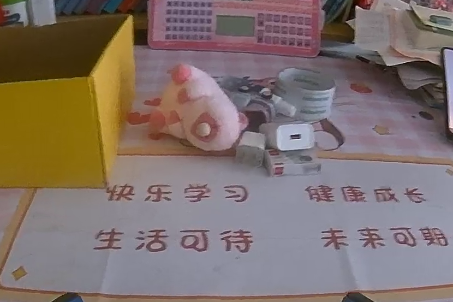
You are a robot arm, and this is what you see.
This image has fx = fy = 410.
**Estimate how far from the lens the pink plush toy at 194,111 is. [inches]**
about 16.3 in

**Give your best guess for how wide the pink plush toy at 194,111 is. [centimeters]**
about 9.7 cm

